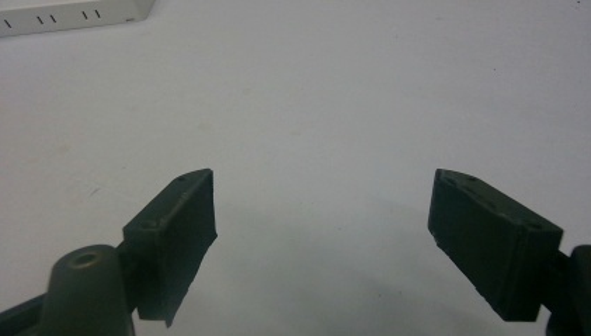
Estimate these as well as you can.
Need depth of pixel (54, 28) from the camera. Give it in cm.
About 31.1 cm
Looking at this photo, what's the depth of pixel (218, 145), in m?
About 0.180 m
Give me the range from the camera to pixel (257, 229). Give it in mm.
About 140 mm
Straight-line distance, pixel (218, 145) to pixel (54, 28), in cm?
About 27.4 cm
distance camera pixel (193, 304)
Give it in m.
About 0.119 m
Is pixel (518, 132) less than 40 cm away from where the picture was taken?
Yes
